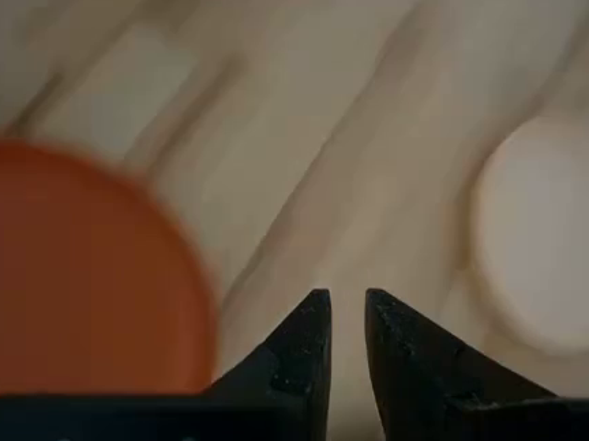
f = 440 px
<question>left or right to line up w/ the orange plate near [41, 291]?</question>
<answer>left</answer>
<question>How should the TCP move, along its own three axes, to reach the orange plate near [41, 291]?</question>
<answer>left: 14.6 centimetres, then down: 4.6 centimetres, then forward: 9.9 centimetres</answer>
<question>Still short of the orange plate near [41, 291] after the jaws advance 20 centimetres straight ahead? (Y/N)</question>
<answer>N</answer>
